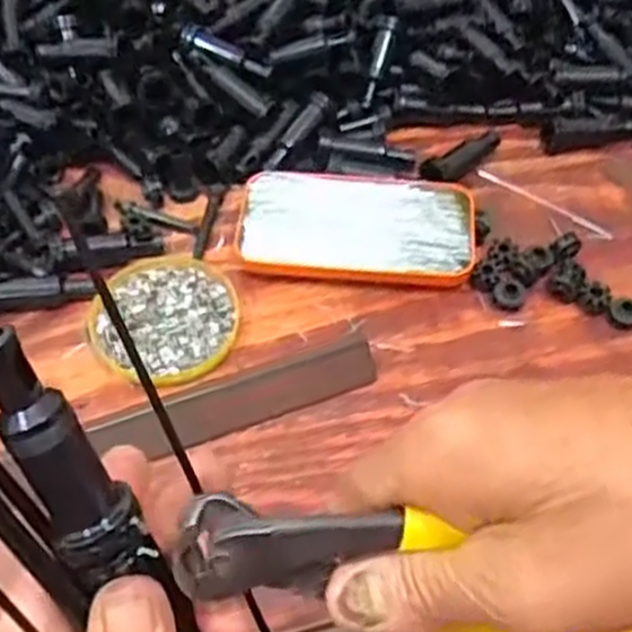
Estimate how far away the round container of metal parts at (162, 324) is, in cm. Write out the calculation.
Edges: (85, 322), (240, 322)
True span ≈ 9.0 cm
Span in pixels = 240 − 85 = 155 px
Focal length ≈ 850 px
Distance from the camera = focal length × true span / span in pixels = 850 × 9.0 / 155 = 49.4 cm
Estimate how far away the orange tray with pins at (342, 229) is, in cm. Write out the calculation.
Edges: (237, 220), (475, 237)
True span ≈ 14.8 cm
Span in pixels = √((475 − 237)² + (237 − 220)²) = 239 px
Distance from the camera = focal length × true span / span in pixels = 850 × 14.8 / 239 = 52.6 cm
